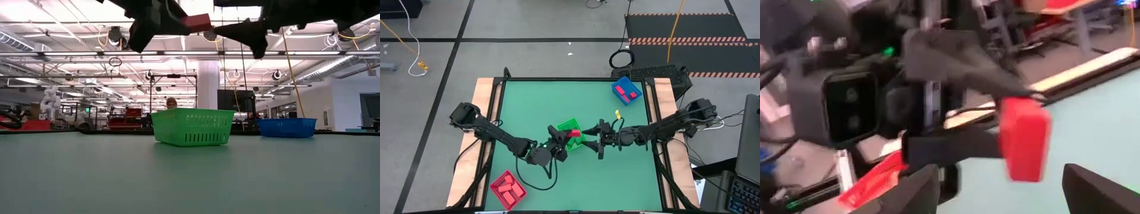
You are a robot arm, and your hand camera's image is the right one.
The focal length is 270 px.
Q: how far from the block at x=1024, y=139 are the gripper tips right now
Options: 0.7 in | 1.1 in
A: 0.7 in
